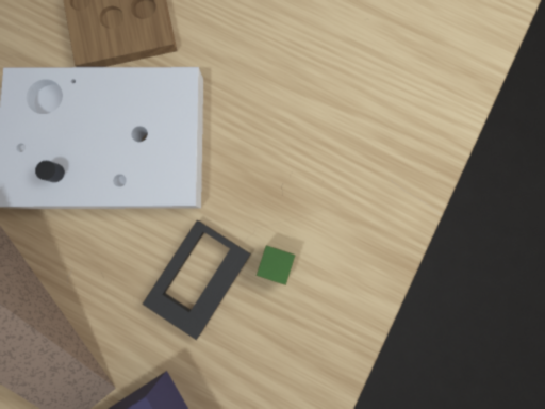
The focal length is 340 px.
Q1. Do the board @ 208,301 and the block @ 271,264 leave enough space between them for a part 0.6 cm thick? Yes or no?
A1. Yes

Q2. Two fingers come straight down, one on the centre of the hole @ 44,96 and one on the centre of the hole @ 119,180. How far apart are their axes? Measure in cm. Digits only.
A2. 10.9

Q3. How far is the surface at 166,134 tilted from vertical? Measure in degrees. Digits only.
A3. 90

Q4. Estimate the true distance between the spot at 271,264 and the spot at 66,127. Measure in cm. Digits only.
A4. 22.8

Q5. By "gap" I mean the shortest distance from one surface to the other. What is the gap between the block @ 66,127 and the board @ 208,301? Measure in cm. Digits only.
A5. 1.2

